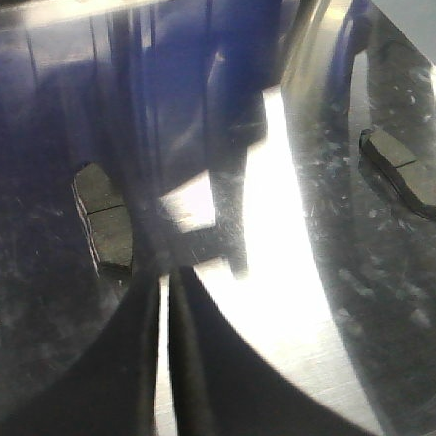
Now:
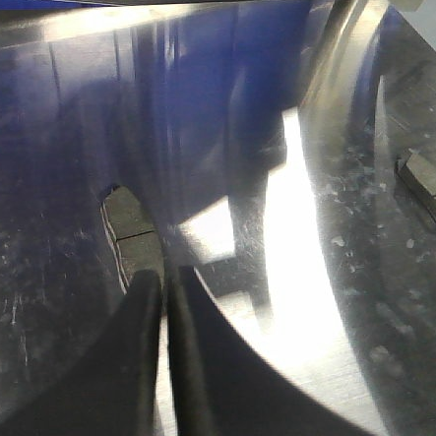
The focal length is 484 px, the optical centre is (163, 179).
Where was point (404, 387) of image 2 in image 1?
[363, 345]
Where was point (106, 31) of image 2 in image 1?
[78, 16]
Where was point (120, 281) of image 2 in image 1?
[90, 253]
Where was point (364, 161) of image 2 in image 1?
[330, 137]
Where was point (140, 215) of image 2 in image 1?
[109, 189]
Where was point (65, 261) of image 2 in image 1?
[37, 235]
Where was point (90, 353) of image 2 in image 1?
on the gripper
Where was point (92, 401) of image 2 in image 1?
on the gripper
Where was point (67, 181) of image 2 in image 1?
[39, 160]
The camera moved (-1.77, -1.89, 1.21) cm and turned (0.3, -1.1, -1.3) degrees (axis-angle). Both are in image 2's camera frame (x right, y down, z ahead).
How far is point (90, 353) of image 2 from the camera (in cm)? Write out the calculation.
In image 1: it moves with the camera, so can't triangulate
Estimated depth ~ 7.9 cm
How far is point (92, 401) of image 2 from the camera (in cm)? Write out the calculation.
In image 1: it moves with the camera, so can't triangulate
Estimated depth ~ 6.5 cm
